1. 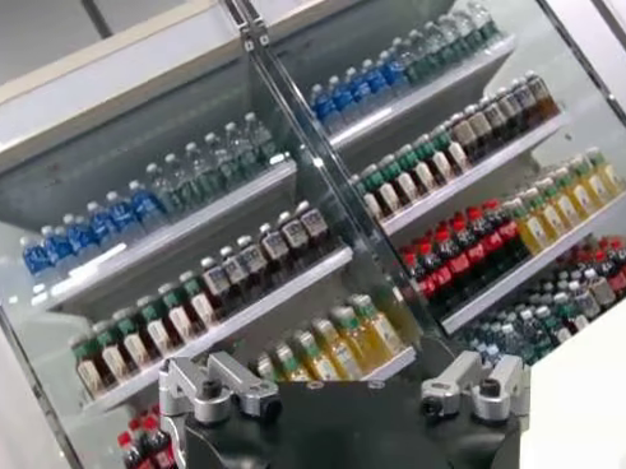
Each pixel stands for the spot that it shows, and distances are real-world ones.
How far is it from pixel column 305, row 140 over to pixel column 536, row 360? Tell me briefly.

About 3.2 feet apart.

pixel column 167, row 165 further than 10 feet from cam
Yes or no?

No

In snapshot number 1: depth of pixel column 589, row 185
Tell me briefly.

Roughly 4.8 feet from the viewpoint.

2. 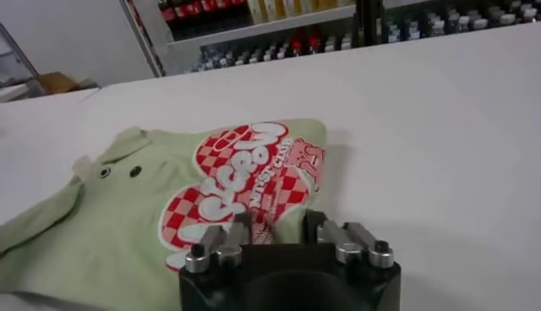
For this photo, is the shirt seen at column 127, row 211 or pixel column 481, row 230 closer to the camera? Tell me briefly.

Pixel column 481, row 230.

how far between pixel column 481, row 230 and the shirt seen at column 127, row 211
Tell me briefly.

Somewhere around 1.0 feet.

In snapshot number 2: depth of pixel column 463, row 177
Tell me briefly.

It's about 0.8 feet away.

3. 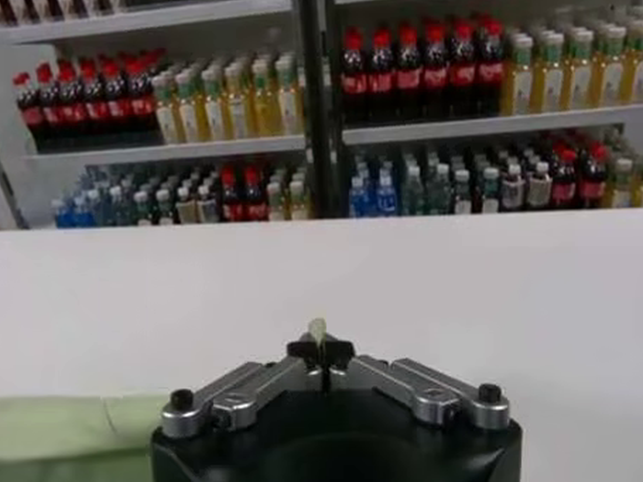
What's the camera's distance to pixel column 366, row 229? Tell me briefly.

It's roughly 2.0 feet from the lens.

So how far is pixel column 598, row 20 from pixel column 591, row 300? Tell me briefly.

About 3.9 feet.

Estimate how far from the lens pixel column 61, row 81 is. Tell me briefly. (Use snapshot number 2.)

The camera is 7.9 feet from pixel column 61, row 81.

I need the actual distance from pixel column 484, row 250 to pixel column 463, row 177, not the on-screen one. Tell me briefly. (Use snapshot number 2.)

Roughly 0.2 feet.

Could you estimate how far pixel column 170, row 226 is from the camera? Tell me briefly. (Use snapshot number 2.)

Close to 0.8 feet.

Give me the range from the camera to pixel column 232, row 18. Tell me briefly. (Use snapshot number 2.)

Pixel column 232, row 18 sits about 4.1 feet away.

